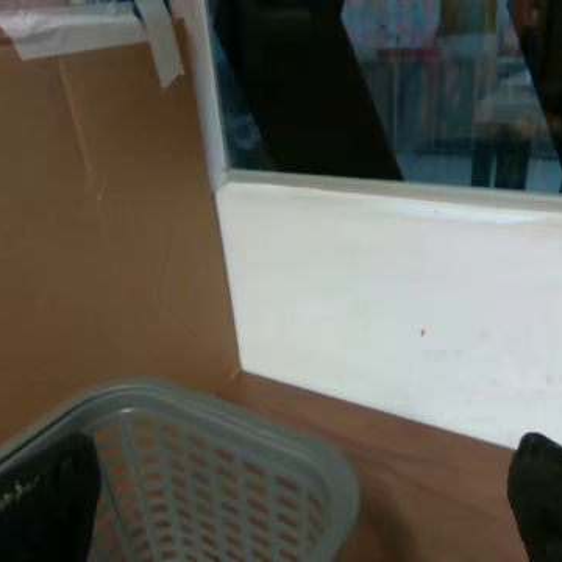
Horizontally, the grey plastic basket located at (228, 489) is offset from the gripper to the left.
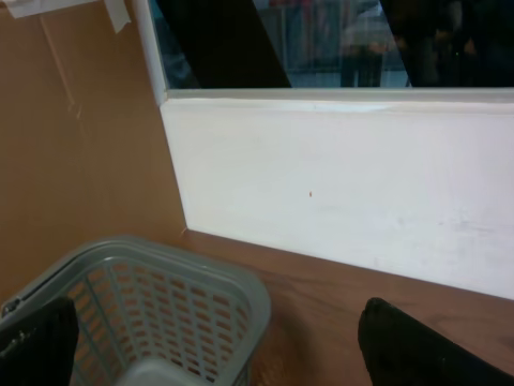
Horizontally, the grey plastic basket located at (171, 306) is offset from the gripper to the left.
